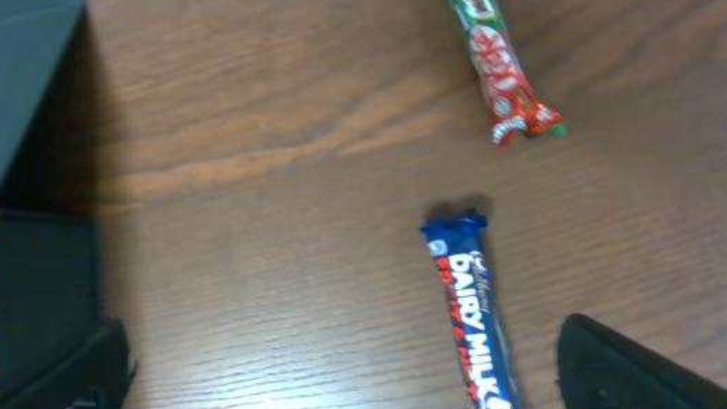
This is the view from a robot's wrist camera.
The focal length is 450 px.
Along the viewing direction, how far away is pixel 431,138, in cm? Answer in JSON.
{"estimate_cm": 28.0}
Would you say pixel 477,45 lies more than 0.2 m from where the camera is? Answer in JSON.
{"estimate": true}
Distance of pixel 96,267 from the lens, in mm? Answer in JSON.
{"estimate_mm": 298}
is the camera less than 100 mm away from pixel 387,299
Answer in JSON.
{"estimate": false}
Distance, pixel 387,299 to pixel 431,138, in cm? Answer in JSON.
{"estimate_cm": 10.2}
